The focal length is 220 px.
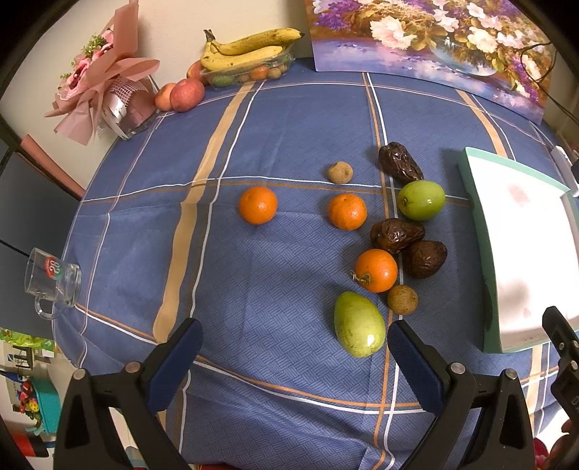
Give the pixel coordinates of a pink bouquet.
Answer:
(103, 78)

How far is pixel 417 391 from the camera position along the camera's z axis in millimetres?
66

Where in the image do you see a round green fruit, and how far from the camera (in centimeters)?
[422,200], 17.3 centimeters

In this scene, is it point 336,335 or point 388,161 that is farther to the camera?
point 388,161

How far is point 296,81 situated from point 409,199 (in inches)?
12.61

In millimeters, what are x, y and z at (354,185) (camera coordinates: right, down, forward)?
(66, -74, 225)

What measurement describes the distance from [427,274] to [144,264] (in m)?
0.317

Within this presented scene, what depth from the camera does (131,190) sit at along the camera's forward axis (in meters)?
0.301

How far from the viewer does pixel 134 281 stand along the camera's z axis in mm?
237

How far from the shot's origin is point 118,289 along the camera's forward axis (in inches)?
9.39

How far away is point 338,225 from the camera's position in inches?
7.72

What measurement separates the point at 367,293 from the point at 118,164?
53.9cm

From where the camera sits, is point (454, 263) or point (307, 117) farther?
point (307, 117)

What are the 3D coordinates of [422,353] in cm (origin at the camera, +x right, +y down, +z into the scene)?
(5.0, 3.9, 7.0)

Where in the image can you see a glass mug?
(54, 280)

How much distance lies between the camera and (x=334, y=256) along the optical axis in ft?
0.666

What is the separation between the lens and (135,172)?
318mm

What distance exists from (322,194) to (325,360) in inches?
6.44

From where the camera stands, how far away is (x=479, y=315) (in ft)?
0.510

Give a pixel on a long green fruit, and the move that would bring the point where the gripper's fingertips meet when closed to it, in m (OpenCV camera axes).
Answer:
(358, 324), offset (0.048, 0.016, 0.018)

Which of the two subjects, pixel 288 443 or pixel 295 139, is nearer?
pixel 288 443
